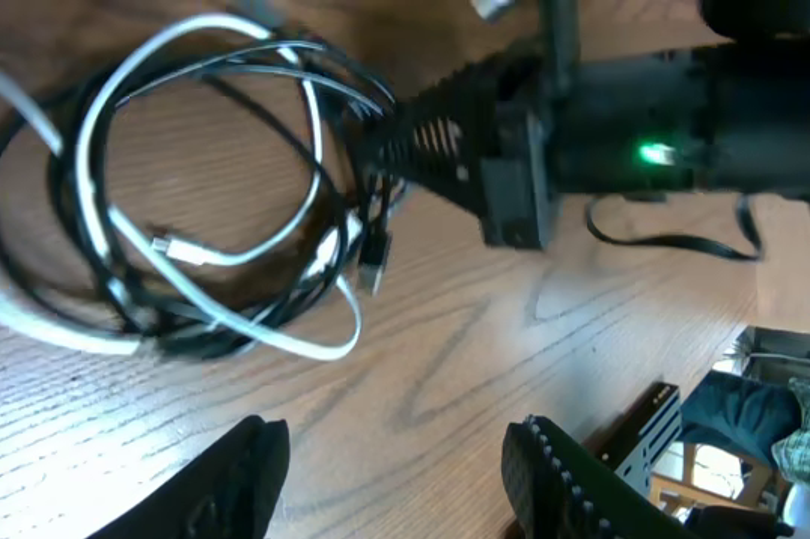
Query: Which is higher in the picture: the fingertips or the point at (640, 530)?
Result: the fingertips
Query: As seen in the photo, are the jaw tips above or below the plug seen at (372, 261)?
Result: below
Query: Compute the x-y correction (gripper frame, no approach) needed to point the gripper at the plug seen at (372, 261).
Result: left 0.014 meters / down 0.044 meters
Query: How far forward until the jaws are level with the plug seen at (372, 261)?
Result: 0.180 meters
